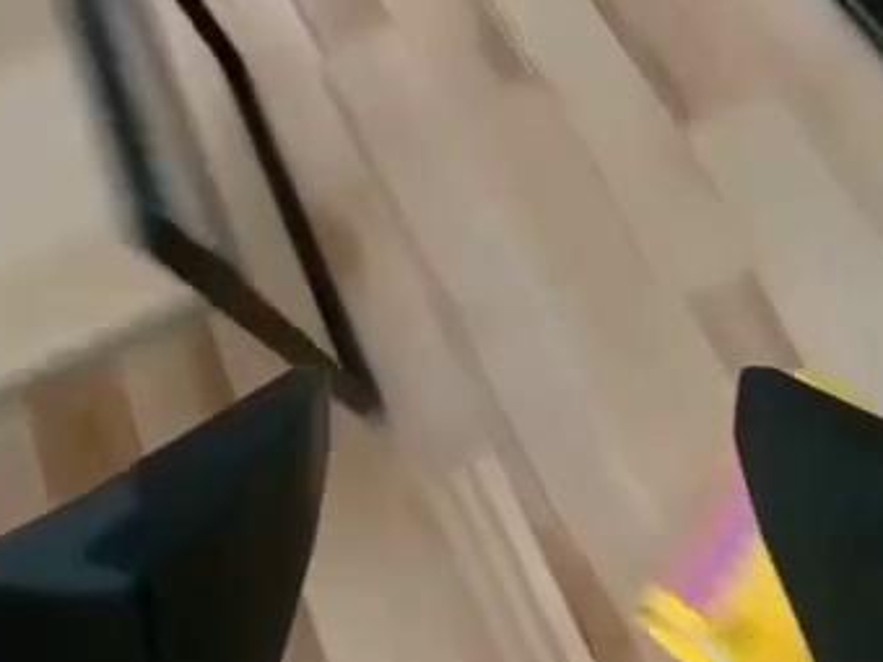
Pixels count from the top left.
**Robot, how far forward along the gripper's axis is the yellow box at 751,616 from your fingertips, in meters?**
Approx. 0.05 meters.

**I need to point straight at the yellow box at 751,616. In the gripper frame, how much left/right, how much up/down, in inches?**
Right by 2 inches and down by 3 inches.

